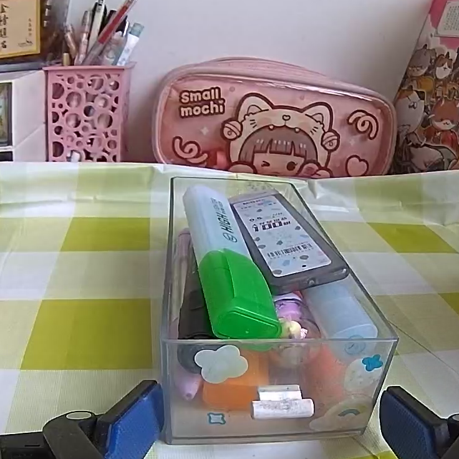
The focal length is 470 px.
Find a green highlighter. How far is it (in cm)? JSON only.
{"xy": [237, 295], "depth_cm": 15.1}
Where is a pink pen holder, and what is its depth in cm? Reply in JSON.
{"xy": [85, 98], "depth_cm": 35.6}
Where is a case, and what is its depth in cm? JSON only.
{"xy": [241, 115], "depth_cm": 37.4}
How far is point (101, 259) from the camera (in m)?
0.26
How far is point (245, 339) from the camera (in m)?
0.13
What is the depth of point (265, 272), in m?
0.18
